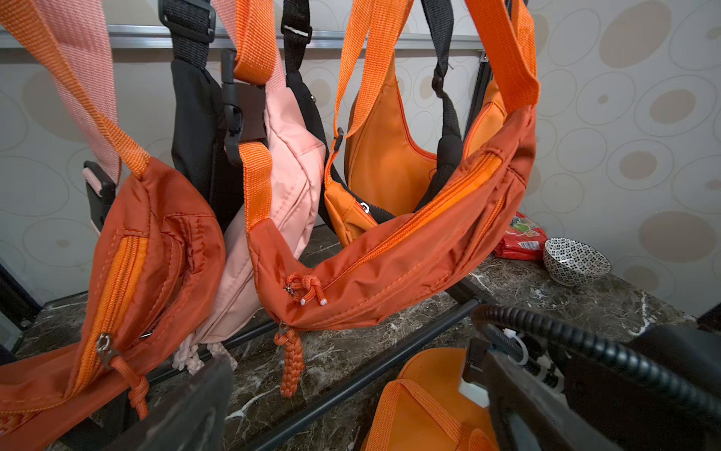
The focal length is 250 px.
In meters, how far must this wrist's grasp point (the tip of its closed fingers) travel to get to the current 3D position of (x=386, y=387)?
0.302

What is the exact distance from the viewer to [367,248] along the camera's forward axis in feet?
0.665

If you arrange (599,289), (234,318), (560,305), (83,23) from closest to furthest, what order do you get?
(83,23)
(234,318)
(560,305)
(599,289)

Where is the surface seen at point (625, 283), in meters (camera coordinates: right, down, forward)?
(0.591, 0.120, 0.554)

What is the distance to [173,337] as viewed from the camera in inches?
7.75

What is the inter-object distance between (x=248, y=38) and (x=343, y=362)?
1.334 ft

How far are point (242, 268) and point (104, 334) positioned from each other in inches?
3.70

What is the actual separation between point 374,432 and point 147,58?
650 mm

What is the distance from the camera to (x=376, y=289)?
0.184 m

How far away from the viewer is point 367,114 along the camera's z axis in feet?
0.706

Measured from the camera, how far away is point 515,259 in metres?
0.614

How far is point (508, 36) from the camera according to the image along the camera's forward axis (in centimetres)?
16.7

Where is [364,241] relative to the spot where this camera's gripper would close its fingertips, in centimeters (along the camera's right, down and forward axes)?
(0.6, -3.8, 11.4)

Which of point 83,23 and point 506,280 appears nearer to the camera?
point 83,23

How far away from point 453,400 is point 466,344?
0.378 feet

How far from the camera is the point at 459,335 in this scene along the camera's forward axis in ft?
1.472

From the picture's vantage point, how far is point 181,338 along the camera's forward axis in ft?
0.651

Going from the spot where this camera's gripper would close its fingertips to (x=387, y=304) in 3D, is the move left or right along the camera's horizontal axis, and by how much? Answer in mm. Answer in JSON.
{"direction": "right", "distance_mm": 24}

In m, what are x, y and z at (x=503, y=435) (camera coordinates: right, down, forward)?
(0.049, 0.066, 0.084)

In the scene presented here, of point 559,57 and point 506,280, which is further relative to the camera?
point 559,57

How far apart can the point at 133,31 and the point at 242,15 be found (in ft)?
1.385

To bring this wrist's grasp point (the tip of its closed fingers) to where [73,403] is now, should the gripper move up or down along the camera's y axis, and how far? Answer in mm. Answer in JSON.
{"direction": "down", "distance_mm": 52}

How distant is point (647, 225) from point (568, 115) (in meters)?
0.299

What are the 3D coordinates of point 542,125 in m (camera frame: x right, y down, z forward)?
(0.518, -0.262, 0.705)

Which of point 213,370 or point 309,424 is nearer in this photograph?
point 213,370

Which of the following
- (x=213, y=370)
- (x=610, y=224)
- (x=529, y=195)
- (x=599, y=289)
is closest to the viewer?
(x=213, y=370)

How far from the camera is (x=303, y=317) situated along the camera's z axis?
181 mm
